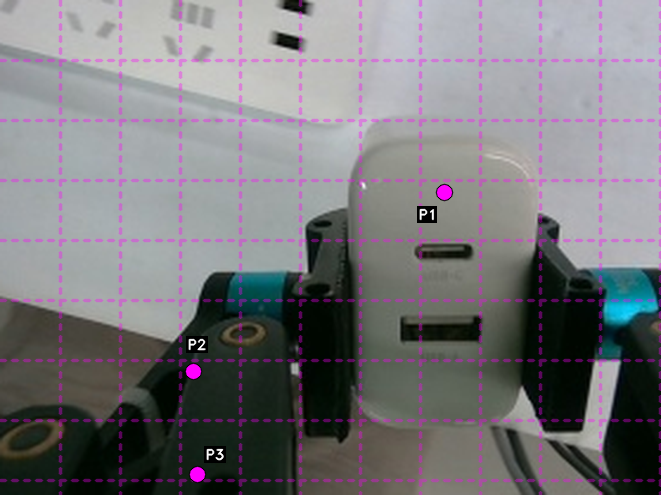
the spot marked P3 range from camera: 5.2 cm
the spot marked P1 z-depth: 9.0 cm
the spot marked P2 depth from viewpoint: 6.8 cm
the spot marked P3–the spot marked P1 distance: 6.0 cm
